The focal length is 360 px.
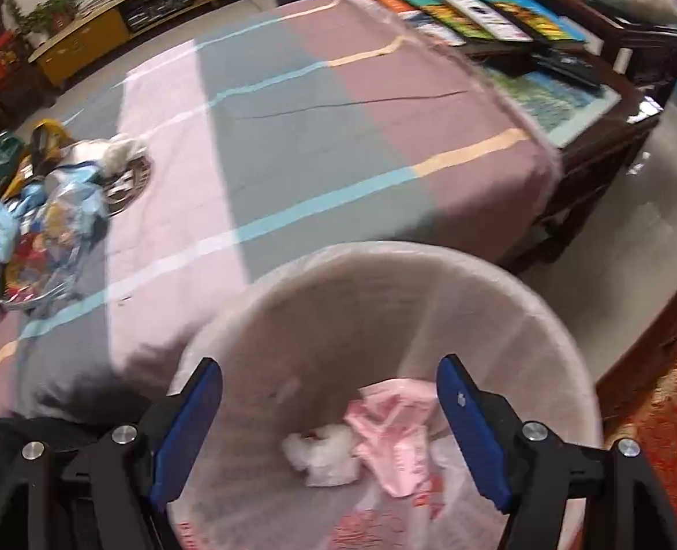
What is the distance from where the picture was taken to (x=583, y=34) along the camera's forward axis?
0.36m

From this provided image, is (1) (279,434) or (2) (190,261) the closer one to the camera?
(2) (190,261)

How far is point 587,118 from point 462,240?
245 millimetres

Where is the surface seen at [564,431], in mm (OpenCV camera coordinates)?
(153, 106, 187)

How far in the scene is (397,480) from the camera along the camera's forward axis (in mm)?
318

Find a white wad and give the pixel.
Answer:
[322, 452]

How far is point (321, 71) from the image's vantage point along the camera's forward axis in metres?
0.37

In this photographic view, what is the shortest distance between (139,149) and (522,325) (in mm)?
399

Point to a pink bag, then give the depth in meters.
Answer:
[395,449], 0.311 meters

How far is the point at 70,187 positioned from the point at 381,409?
1.266 ft

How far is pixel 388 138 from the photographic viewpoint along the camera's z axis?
306 mm

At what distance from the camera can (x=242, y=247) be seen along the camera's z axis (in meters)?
0.27

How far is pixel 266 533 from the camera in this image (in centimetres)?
22.4

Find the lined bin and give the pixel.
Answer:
(553, 325)

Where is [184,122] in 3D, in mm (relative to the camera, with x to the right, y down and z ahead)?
(-181, -180, 363)

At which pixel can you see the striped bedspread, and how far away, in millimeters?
(313, 125), 326 millimeters

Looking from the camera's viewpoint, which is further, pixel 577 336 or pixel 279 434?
pixel 577 336

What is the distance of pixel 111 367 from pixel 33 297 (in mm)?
139

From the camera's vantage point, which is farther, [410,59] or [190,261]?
[410,59]

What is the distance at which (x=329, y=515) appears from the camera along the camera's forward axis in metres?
0.29

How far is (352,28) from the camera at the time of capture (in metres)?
0.42
